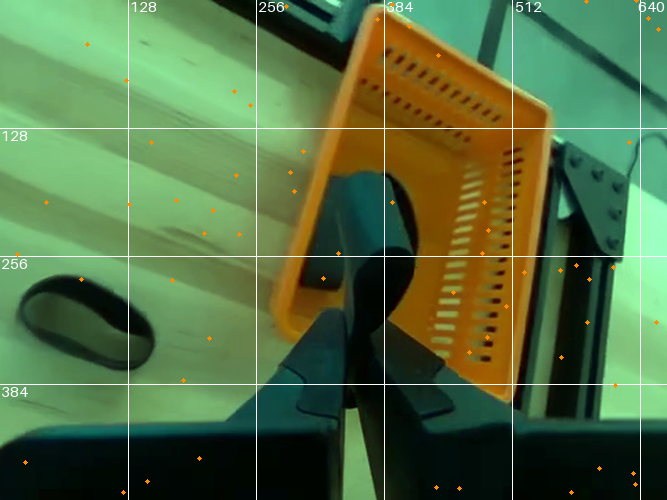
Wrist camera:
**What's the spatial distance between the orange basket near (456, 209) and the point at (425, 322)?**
Roughly 6.9 cm.

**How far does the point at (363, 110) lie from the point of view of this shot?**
Looks like 25.3 cm.

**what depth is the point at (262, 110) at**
23.1 cm.

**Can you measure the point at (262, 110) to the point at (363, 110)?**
Roughly 5.8 cm.

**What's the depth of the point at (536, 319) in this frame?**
About 26.3 cm.

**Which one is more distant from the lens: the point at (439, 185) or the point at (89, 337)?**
The point at (439, 185) is farther.

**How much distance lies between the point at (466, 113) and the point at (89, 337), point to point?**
It's about 21.4 cm.

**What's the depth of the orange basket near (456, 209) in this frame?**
Looks like 26.6 cm.

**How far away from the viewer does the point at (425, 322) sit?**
Depth: 24.8 cm.

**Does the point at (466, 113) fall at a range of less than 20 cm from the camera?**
no

